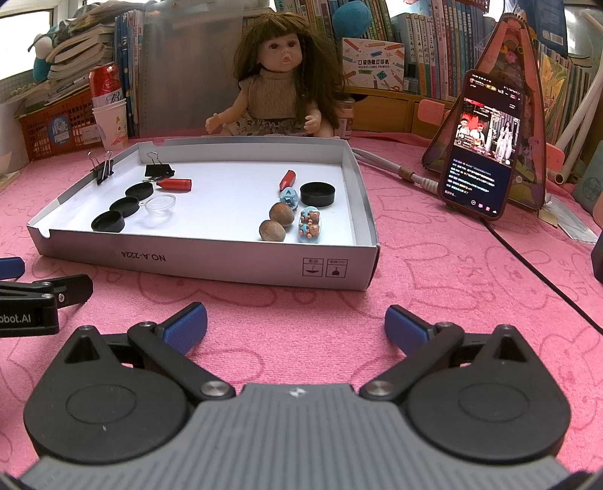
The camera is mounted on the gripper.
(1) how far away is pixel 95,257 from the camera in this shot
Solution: That's 7.0 in.
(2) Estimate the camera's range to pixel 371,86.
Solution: The camera is 18.0 in from pixel 371,86.
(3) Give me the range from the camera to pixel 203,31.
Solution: Its depth is about 16.4 in.
